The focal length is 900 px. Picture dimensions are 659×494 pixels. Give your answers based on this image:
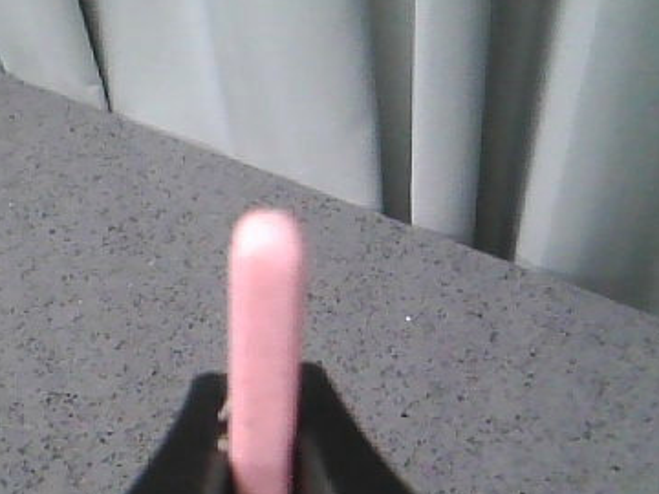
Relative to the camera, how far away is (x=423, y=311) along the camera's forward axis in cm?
44.4

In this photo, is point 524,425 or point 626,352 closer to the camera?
point 524,425

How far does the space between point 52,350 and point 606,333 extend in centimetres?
26.0

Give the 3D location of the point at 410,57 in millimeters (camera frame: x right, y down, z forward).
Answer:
(40, -93, 442)

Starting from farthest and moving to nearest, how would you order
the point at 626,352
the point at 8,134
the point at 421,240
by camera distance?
the point at 8,134 → the point at 421,240 → the point at 626,352

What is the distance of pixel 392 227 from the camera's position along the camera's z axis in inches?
19.19

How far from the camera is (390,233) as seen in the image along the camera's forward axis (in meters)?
0.484

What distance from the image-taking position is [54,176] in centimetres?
51.9

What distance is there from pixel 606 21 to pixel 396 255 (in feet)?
0.515

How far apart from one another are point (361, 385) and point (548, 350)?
0.290 ft

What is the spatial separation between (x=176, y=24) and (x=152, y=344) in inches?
7.26

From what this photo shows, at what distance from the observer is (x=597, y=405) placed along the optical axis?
0.406m

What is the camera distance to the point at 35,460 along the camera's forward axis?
37.9 cm

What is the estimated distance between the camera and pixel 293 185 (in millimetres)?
512

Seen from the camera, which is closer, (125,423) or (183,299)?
(125,423)

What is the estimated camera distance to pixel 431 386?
0.411 metres

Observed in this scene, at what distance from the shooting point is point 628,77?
0.396m

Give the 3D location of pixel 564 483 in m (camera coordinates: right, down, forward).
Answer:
(0.093, 0.094, 0.378)

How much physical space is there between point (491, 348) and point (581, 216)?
80mm

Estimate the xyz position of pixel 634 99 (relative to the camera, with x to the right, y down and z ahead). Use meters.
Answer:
(0.132, -0.065, 0.404)

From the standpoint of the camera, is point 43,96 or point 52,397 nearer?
point 52,397

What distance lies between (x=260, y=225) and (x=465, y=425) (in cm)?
33.0

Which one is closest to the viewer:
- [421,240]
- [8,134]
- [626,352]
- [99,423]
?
[99,423]
